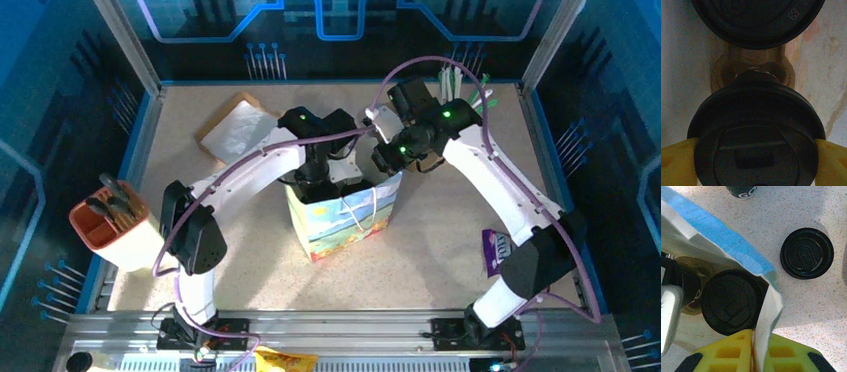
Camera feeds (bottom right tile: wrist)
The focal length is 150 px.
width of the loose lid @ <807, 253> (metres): 0.09
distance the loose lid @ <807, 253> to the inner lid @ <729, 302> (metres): 0.17
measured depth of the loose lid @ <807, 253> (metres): 0.28
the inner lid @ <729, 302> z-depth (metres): 0.19
